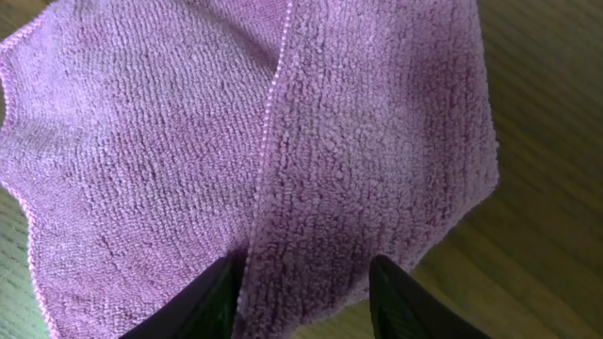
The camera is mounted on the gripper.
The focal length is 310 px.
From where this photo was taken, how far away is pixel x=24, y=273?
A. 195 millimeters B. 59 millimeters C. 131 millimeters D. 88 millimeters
C
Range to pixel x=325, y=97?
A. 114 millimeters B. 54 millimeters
A
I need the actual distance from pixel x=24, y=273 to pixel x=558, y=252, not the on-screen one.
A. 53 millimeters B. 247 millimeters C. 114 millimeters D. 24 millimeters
B
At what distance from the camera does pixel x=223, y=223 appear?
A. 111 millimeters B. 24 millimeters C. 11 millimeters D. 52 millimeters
A
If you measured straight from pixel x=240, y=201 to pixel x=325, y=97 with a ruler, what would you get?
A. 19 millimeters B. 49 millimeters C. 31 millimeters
B
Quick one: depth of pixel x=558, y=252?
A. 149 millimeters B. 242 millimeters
A
